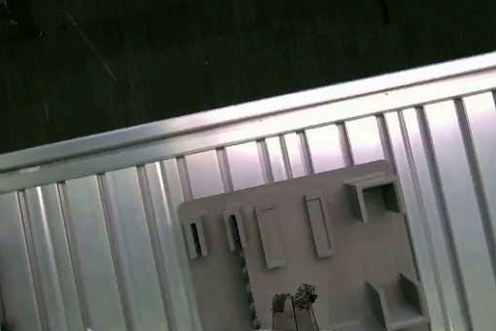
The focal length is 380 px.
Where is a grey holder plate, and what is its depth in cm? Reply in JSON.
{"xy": [328, 231], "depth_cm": 35.1}
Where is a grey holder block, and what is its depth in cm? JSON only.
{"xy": [396, 302], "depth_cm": 35.3}
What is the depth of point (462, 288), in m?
0.37
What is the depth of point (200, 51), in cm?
119.3
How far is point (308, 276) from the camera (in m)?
0.36
